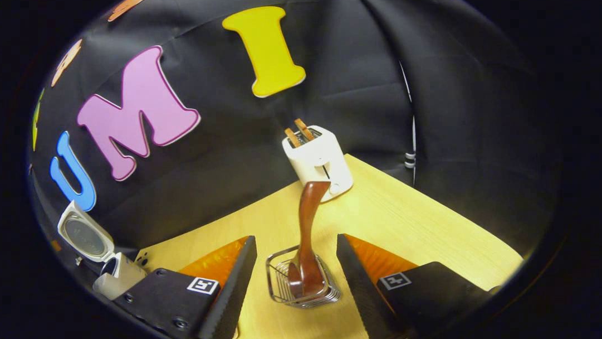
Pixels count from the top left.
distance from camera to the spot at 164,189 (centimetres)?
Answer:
43.3 centimeters.
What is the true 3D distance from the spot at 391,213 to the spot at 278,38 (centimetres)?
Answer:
54.3 centimeters.
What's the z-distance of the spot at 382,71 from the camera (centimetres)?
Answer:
41.5 centimeters.
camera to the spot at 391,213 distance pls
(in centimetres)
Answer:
32.2 centimeters.
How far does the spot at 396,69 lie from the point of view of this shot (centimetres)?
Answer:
40.4 centimeters.
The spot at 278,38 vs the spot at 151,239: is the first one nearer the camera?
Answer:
Yes.
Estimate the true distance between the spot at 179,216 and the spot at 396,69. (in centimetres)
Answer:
91.1 centimeters.
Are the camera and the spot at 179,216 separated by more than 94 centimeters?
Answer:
No.
